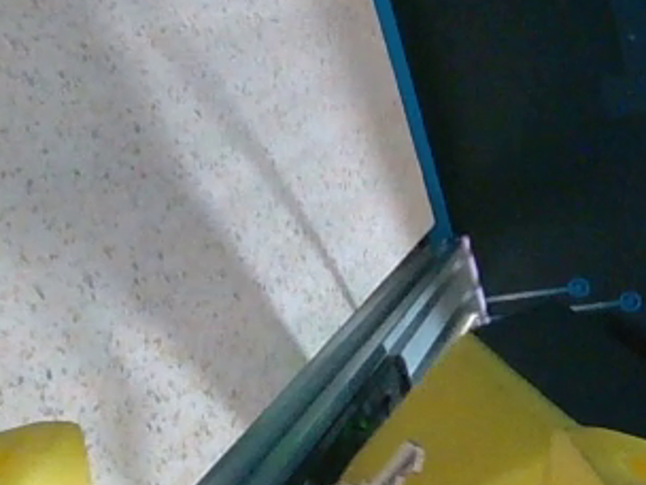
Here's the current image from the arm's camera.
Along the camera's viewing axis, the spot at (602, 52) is 25.8 inches out.
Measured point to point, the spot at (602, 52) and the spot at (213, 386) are 17.3 inches apart.
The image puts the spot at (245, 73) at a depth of 18.0 inches.
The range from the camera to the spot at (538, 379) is 5.7 inches.
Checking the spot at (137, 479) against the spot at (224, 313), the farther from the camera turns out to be the spot at (224, 313).
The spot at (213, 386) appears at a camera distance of 15.4 inches.
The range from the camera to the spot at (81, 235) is 12.9 inches.
